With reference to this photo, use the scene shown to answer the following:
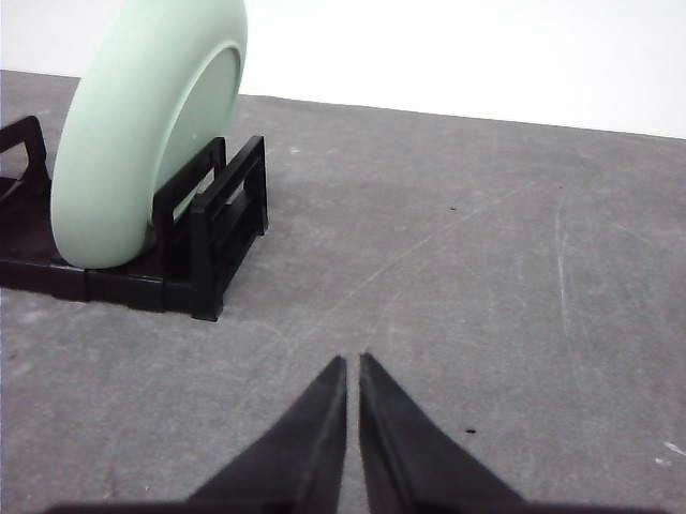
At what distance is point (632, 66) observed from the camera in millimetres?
615

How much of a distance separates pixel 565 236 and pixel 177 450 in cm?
34.1

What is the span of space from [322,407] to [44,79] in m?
0.763

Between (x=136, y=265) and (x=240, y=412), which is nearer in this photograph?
(x=240, y=412)

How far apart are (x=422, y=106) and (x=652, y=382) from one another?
48.5 cm

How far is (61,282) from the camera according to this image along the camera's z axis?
29.9 centimetres

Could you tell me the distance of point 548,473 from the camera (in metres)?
0.228

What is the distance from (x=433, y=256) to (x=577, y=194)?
0.675 ft

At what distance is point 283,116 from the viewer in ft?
2.031

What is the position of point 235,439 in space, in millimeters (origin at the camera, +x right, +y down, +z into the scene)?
(-55, 87, 231)

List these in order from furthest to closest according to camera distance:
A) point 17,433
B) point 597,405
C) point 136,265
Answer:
point 136,265 > point 597,405 > point 17,433

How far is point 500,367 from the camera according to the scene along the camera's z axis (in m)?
0.282

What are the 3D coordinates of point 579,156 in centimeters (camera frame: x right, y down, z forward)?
(26.7, -11.6, 57.3)

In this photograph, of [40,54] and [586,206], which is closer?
[586,206]

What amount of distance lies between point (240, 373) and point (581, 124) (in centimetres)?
59.4

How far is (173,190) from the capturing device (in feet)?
0.898

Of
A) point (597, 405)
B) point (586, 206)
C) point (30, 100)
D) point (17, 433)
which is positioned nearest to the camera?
point (17, 433)

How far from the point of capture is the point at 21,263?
299mm

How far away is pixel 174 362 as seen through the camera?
0.267 m

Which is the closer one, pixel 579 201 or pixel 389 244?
pixel 389 244

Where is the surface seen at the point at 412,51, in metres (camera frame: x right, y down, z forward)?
(0.078, -0.266, 0.635)

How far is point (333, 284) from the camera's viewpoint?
33.7 cm

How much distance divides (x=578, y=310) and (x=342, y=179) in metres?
0.248
